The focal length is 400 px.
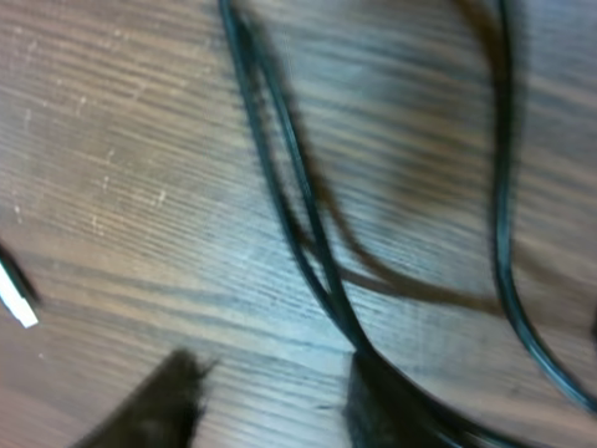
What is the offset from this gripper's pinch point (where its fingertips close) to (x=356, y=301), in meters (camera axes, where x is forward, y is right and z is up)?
(0.039, 0.024, 0.009)

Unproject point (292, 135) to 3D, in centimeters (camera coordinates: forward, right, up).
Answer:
(11.3, -0.2, 2.5)

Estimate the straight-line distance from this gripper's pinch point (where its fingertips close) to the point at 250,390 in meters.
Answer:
0.080

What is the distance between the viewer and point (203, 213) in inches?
5.23

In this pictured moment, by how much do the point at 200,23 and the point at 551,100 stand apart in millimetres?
89

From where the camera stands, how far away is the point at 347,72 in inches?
4.06

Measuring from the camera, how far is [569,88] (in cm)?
9.3

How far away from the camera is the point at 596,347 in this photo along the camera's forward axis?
0.393ft

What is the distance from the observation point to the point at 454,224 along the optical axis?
114mm

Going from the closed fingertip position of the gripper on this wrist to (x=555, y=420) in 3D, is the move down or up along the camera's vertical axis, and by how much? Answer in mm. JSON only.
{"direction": "down", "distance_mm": 29}

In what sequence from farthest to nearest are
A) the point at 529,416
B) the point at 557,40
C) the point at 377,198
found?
the point at 529,416
the point at 377,198
the point at 557,40

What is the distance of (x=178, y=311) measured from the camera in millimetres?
157

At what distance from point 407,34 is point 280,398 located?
0.138 metres

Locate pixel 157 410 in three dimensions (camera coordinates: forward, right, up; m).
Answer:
(0.063, -0.023, -0.030)

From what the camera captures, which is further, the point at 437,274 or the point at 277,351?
the point at 277,351

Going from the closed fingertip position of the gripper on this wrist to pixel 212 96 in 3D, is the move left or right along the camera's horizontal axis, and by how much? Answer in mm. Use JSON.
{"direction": "left", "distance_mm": 20}

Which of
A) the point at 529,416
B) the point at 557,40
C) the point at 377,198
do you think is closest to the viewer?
the point at 557,40

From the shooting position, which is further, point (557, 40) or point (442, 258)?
point (442, 258)

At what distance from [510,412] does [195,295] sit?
0.116 meters

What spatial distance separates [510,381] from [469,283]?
40mm

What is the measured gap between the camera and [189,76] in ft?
0.372

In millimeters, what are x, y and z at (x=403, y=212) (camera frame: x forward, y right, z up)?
(116, 30, 3)

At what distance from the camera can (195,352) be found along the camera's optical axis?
0.539 feet

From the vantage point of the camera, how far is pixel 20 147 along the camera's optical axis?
0.140 m

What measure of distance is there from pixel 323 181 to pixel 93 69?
0.078 m

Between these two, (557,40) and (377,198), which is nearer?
(557,40)

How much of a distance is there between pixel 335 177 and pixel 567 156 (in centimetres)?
5.7
